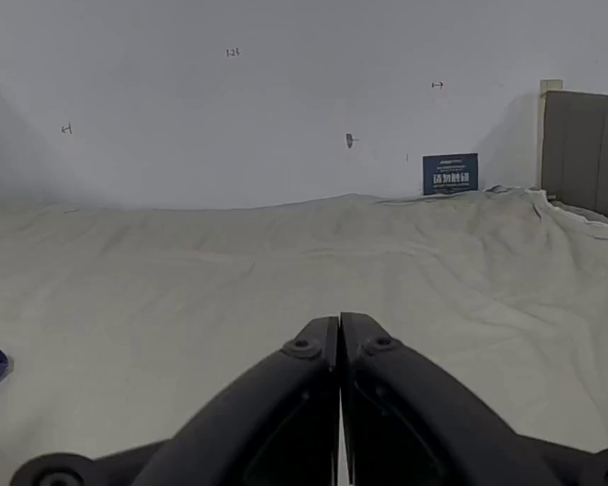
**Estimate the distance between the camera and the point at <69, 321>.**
61.2 centimetres

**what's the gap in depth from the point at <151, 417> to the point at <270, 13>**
58.5 centimetres

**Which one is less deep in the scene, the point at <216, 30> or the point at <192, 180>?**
The point at <216, 30>

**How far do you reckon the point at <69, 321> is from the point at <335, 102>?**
89.4 centimetres

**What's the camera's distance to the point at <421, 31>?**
101.2 centimetres

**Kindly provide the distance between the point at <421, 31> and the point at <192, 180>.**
84.4 centimetres

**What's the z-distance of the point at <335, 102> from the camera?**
111.6 centimetres

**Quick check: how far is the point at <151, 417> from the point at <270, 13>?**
105.0 centimetres

